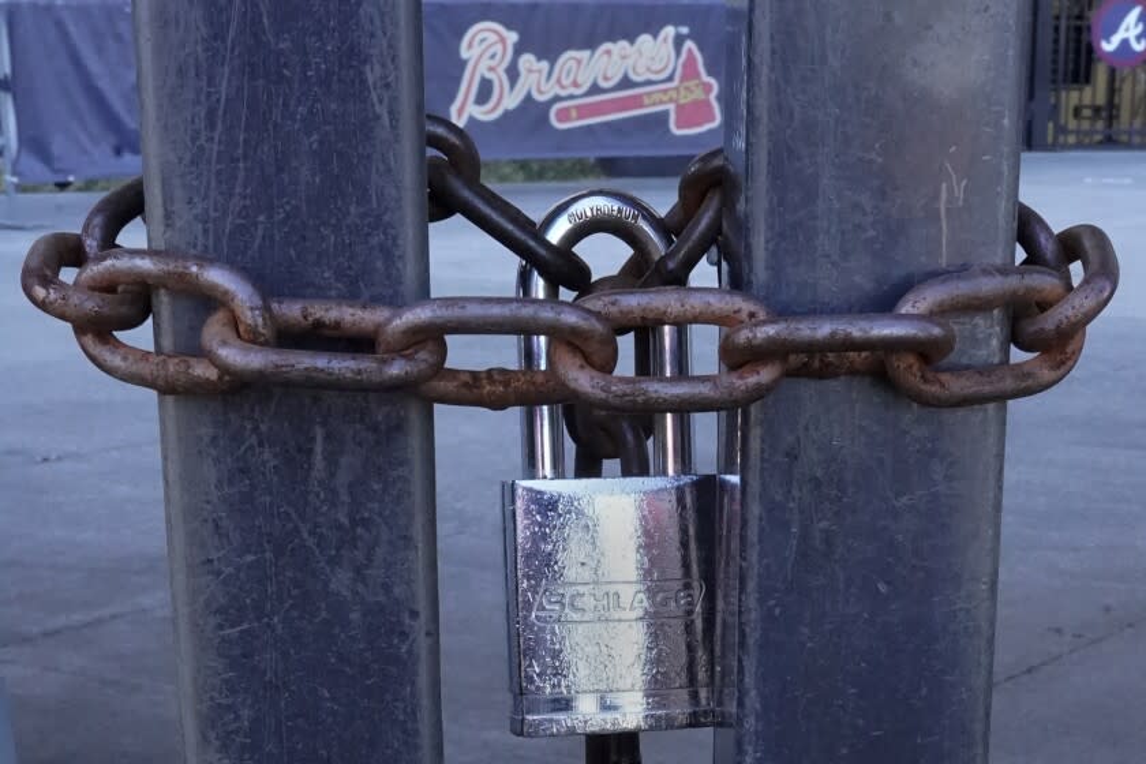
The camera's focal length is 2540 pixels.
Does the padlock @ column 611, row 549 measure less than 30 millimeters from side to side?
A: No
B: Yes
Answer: A
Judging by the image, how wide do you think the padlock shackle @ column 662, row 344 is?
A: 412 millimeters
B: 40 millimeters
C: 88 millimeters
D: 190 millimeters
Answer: B
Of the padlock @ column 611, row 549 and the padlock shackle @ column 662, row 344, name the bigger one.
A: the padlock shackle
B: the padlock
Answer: B
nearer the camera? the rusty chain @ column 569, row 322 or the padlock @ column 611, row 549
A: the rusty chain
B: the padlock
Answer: A
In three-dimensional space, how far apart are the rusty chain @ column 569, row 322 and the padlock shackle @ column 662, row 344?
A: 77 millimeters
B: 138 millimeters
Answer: B
